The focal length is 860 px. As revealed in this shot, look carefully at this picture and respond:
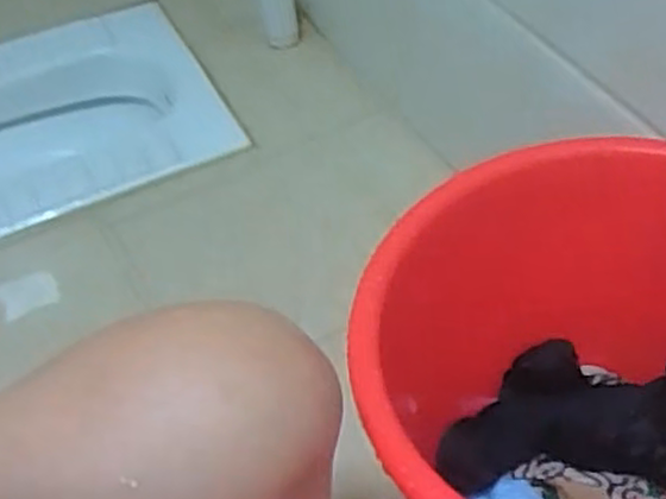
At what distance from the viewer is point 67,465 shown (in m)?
0.36

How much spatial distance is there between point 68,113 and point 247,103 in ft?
1.10

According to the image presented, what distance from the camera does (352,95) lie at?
122.2cm

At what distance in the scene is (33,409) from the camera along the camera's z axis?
0.37 meters

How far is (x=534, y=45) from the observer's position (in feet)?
3.70

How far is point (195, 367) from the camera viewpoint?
36.6 centimetres

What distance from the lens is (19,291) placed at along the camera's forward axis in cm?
114.8

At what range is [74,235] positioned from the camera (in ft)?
3.85

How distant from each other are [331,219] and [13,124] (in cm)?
59.1

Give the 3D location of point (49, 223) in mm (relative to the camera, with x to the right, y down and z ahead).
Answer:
(-354, -31, 1175)

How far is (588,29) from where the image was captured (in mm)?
1068

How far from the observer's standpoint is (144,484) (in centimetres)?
35.3

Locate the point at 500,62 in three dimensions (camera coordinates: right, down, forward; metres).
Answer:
(0.233, -0.261, 1.182)

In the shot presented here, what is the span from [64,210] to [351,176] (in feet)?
1.22

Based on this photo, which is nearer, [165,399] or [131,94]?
[165,399]

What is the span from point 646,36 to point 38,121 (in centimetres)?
92.2

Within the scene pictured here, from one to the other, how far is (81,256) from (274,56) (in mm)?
424

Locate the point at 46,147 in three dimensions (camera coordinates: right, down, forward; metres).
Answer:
(-0.424, -0.153, 1.398)

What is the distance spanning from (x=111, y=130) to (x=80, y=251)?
0.32m

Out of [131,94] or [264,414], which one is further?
[131,94]
